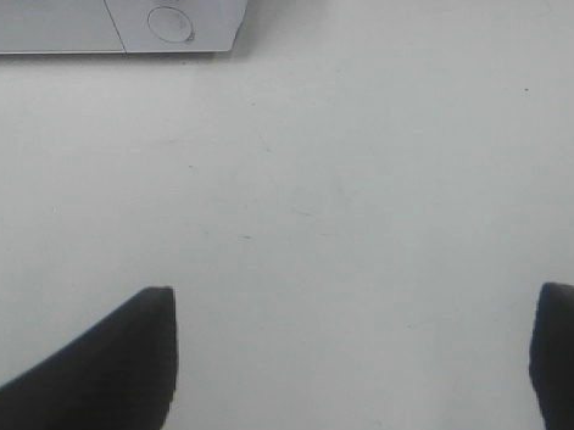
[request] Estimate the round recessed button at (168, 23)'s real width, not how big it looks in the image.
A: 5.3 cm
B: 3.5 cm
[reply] B: 3.5 cm
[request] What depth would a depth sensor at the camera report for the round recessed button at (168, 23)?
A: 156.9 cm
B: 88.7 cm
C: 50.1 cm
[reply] C: 50.1 cm
